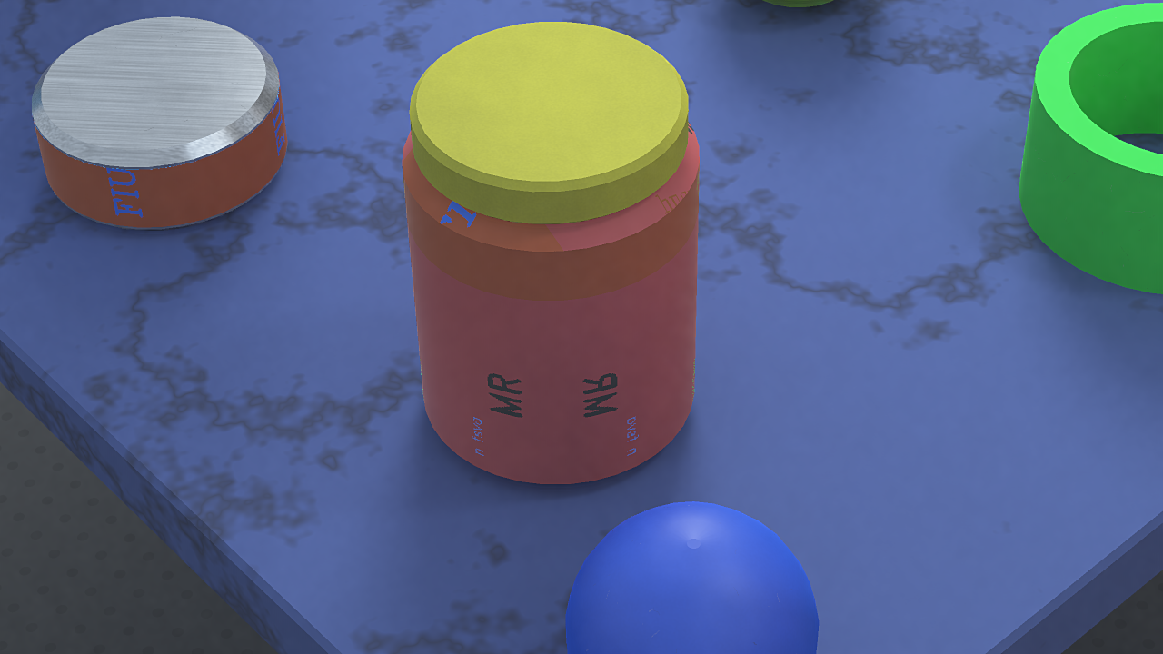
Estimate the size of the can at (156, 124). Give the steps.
True size ≈ 8.3 cm
Endpoints: (38, 140), (283, 107)
Size in pixels = sqrt((283 - 38)^2 + (140 - 107)^2) = 247 px
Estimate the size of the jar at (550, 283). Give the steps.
True size ≈ 13.6 cm
Endpoints: (550, 22), (550, 483)
Size in pixels = 483 - 22 = 461 px
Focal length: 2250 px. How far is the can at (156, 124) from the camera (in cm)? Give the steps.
Depth = focal length * true size / size in pixels = 2250 * 8.3 / 247 = 75.6 cm
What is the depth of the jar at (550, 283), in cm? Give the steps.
Depth = focal length * true size / size in pixels = 2250 * 13.6 / 461 = 66.4 cm
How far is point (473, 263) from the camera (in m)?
0.618
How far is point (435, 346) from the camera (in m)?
0.657
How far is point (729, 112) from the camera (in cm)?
81.2
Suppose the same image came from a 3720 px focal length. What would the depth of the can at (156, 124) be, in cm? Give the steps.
Depth = focal length * true size / size in pixels = 3720 * 8.3 / 247 = 125.0 cm
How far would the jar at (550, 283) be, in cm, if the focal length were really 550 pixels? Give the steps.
Depth = focal length * true size / size in pixels = 550 * 13.6 / 461 = 16.2 cm
